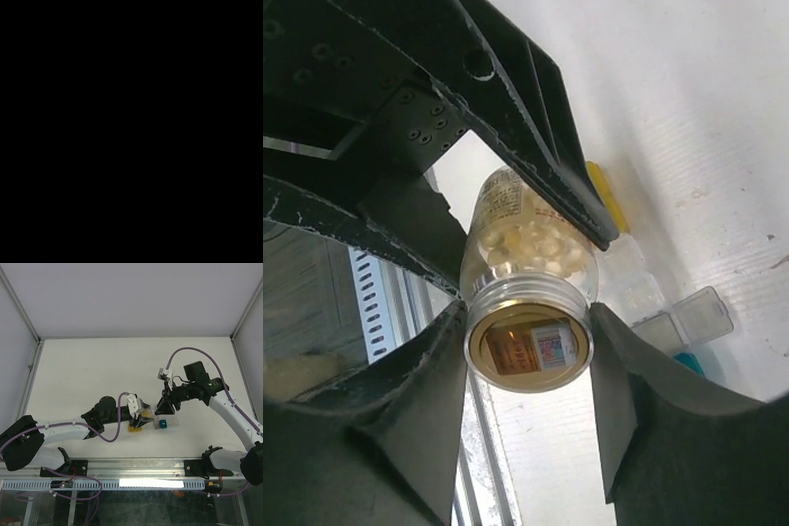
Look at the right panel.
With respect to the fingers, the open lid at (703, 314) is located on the right.
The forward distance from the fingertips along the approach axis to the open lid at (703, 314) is 5.4 cm.
